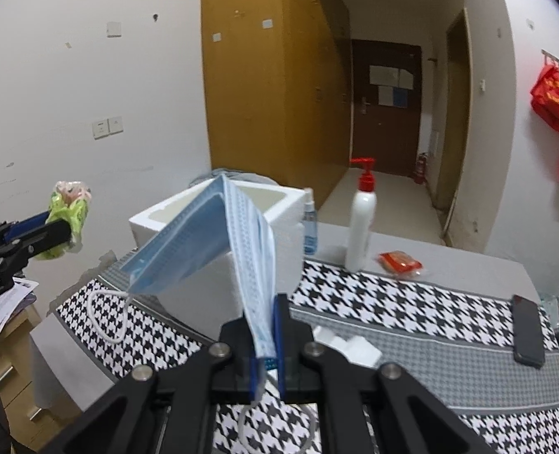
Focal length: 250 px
The distance between the lens and the spot at (220, 443) is 18.4 centimetres.
The camera's distance to the table at pixel (450, 342) comes out to 27.9 centimetres.
Looking through the camera, the blue face mask at pixel (219, 239) is about 14.3 centimetres away.
